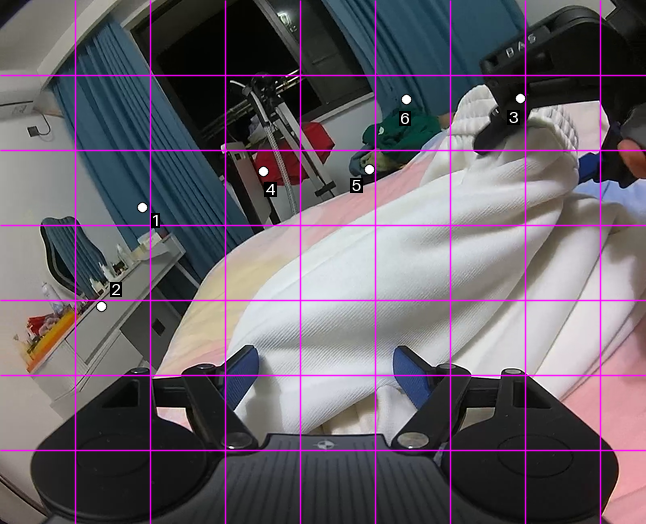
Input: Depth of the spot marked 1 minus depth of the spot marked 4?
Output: 0.43 meters
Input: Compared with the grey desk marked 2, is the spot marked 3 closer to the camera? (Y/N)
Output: Y
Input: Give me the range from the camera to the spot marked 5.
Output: 1.51 meters
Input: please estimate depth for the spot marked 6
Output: 1.49 meters
